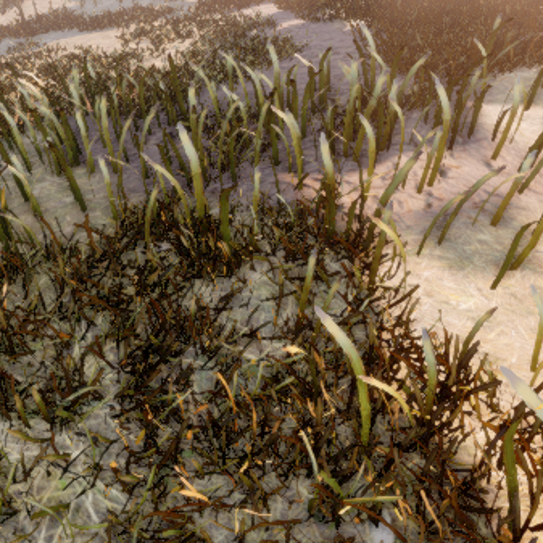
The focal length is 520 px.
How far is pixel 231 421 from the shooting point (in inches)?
136

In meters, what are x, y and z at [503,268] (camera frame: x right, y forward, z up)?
(1.83, 4.36, 0.04)

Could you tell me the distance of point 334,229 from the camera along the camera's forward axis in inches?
183

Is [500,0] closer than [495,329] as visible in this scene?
No

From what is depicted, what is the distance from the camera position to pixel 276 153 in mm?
6031

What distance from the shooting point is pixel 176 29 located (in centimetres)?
1513

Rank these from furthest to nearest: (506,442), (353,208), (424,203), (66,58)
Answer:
1. (66,58)
2. (424,203)
3. (353,208)
4. (506,442)

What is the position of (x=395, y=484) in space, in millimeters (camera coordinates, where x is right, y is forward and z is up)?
(627, 2826, -1102)

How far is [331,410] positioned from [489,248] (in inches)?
100

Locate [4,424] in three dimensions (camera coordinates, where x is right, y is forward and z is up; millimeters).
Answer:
(-1712, 3169, -970)

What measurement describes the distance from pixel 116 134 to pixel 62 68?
7654 mm

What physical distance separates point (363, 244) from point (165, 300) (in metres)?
1.74

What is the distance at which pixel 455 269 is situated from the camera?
469 centimetres

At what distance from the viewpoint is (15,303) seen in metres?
4.17

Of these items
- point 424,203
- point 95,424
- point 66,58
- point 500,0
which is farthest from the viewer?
point 66,58

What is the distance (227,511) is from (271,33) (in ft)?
42.8

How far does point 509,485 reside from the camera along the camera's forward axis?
245 cm

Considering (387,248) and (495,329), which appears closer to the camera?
(495,329)

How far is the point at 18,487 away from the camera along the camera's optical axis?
2.98 meters

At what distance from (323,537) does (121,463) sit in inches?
49.7

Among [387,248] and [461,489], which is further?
[387,248]

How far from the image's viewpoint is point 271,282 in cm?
444

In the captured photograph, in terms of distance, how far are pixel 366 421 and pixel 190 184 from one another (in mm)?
3738
